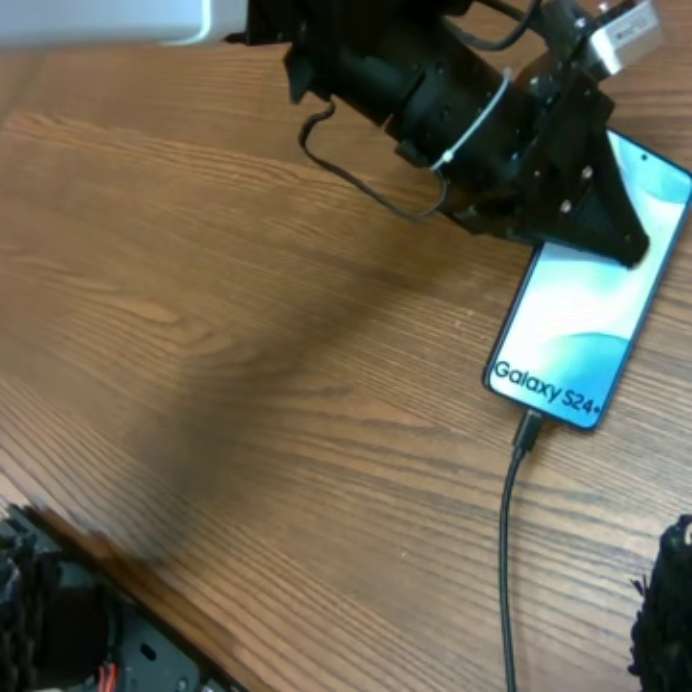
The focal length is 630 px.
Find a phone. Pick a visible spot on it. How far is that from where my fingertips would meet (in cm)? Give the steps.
Where the fingertips would meet: pixel (346, 572), depth ≈ 9.5 cm
Phone: pixel (569, 333), depth ≈ 36.0 cm
Ahead = object depth − fingertip depth = 36.0 − 9.5 = 26.5 cm
Right of the fingertips ≈ 12.8 cm
Down from the fingertips ≈ -4.0 cm
Total distance = √(ahead² + right² + down²) = √(26.5² + 12.8² + (-4.0)²) = 29.7 cm
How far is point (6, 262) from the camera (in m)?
0.688
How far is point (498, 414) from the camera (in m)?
0.392
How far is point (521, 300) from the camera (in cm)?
37.1
